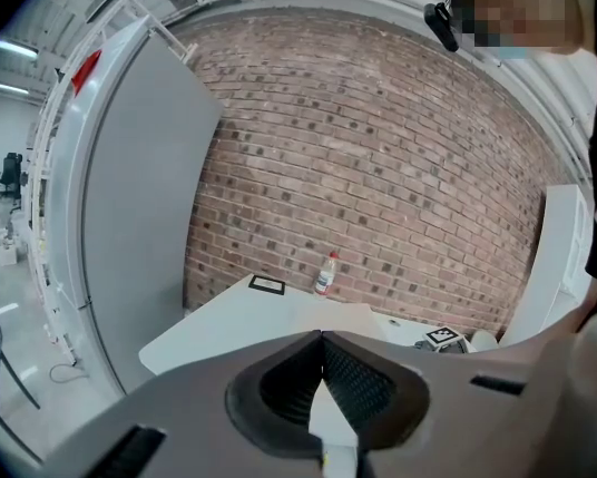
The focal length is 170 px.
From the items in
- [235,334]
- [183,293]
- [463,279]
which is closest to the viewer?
[235,334]

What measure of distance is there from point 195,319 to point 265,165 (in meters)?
0.678

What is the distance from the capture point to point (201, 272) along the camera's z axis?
869 millimetres

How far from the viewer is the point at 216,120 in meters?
0.692

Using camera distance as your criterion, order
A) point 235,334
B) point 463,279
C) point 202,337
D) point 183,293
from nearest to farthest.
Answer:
point 202,337
point 235,334
point 463,279
point 183,293

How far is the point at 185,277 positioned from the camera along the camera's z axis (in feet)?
2.922

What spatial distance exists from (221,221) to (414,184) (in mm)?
956

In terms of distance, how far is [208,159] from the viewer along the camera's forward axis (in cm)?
80.0

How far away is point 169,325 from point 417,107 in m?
1.718

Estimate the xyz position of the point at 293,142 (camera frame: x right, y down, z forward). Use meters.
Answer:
(-0.030, -0.451, 0.732)

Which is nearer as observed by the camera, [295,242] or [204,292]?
[295,242]

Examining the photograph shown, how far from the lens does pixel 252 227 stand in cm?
79.9

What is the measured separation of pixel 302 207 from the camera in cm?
75.6

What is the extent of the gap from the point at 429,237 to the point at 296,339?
868 millimetres

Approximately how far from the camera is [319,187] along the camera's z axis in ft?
2.416

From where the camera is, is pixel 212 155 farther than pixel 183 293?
No

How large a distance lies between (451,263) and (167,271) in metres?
1.414

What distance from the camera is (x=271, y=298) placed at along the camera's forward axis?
0.651 meters

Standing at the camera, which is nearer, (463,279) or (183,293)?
(463,279)

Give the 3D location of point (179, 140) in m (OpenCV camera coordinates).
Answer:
(-0.470, -0.386, 0.552)

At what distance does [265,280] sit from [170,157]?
65.1cm

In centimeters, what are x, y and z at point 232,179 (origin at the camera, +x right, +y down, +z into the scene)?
(-32.6, -29.0, 79.1)

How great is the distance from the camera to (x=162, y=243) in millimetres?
625
